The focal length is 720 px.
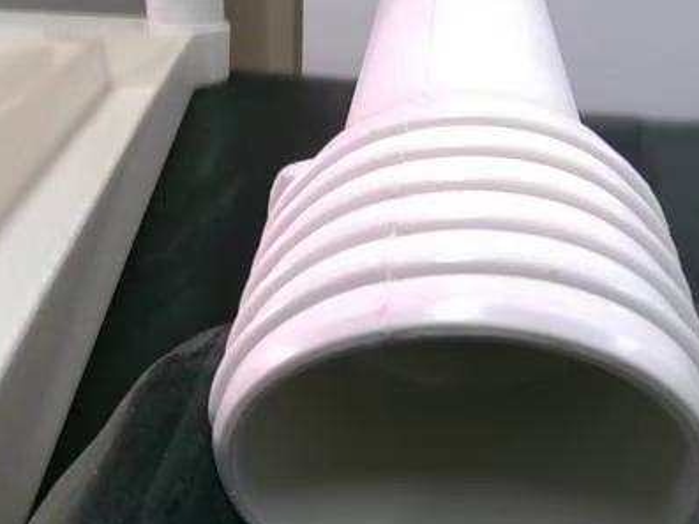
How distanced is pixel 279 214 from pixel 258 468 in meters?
0.025

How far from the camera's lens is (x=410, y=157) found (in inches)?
2.62

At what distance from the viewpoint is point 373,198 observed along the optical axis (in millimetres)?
65

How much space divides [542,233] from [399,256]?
1.2 centimetres

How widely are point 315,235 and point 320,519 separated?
0.097ft

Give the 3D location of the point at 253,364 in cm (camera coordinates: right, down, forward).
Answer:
(-0.8, 0.9, 6.1)

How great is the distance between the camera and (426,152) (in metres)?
0.066

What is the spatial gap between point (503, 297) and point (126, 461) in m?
0.036

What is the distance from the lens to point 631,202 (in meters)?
0.066

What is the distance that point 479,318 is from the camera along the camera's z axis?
51mm

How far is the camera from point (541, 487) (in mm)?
74

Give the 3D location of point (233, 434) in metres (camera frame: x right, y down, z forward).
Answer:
(-0.010, 0.015, 0.064)

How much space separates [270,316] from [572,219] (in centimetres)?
2.7

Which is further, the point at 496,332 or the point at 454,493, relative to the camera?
the point at 454,493

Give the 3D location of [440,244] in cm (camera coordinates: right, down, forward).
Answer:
(0.7, -0.1, 5.8)

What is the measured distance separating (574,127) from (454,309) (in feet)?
0.092

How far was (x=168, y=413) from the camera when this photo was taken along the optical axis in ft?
0.222

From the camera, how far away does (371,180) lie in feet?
0.215

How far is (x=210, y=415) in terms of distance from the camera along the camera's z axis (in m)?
0.067
